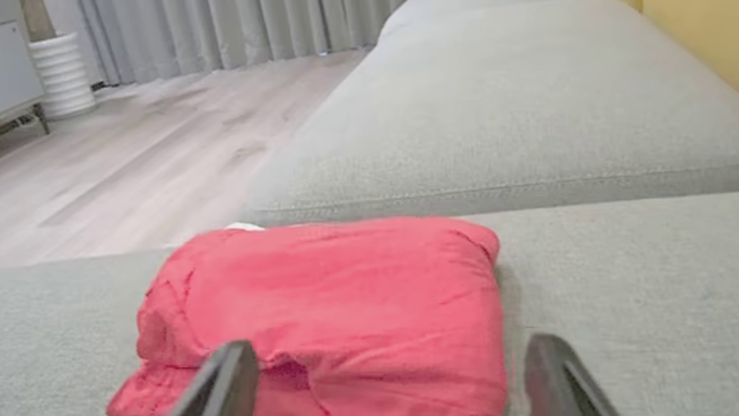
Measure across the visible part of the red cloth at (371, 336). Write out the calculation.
Physical size ≈ 14.7 cm
Opposite edges: (139, 314), (502, 349)
Apparent size = √((502 − 139)² + (349 − 314)²) = 365 px
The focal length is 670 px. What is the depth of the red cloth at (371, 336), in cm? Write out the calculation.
Depth = focal length × physical size ÷ apparent size = 670 × 14.7 ÷ 365 = 27.0 cm
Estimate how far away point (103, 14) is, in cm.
368.7
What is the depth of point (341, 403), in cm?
23.7
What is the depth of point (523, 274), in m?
0.354
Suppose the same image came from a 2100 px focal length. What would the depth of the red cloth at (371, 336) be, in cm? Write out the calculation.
Depth = focal length × physical size ÷ apparent size = 2100 × 14.7 ÷ 365 = 84.6 cm
